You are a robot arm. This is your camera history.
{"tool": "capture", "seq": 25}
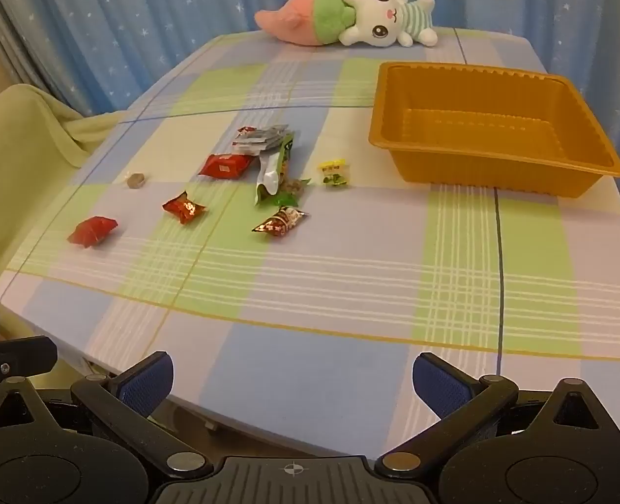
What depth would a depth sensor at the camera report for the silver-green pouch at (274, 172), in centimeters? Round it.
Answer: 40
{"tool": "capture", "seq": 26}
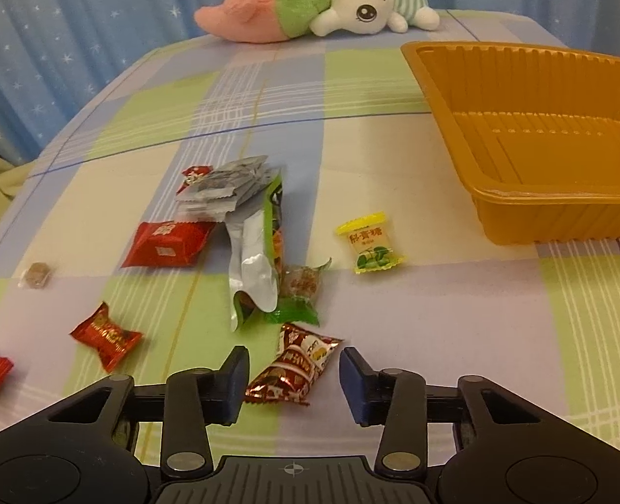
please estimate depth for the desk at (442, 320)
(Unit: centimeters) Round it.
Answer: 19
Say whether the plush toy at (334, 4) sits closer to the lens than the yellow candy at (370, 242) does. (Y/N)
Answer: N
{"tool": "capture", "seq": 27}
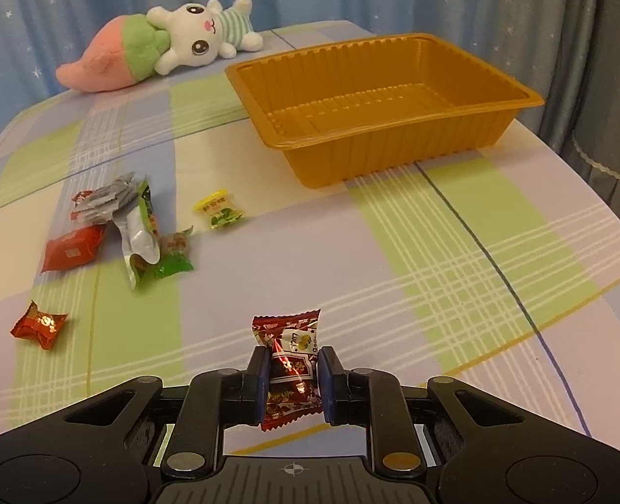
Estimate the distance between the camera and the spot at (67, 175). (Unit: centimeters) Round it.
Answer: 38
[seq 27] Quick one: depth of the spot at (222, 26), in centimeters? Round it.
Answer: 54
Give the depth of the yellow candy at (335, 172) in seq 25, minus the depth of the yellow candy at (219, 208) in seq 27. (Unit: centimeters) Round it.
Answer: 11
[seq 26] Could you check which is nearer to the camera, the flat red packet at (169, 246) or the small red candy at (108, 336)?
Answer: small red candy
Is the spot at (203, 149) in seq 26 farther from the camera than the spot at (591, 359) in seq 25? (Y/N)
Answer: Y
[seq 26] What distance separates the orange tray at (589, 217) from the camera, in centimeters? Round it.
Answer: 17
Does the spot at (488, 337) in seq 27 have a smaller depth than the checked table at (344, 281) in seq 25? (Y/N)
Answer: Y
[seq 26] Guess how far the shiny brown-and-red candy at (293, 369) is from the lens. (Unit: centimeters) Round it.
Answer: 17
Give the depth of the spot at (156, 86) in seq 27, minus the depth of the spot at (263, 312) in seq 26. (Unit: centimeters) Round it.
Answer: 32
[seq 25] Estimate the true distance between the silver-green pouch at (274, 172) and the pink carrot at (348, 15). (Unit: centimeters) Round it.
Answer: 44
